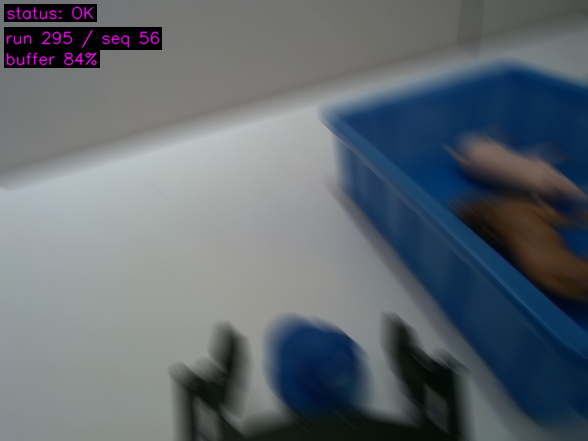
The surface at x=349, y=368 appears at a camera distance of 6.1 in.
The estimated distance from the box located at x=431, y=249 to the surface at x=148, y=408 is 7.1 in.
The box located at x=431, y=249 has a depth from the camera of 7.8 in.
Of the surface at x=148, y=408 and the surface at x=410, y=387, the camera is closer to the surface at x=410, y=387.
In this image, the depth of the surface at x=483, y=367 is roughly 7.3 in.
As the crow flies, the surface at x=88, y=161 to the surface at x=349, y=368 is 14.7 in.
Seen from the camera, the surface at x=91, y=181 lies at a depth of 14.4 in.
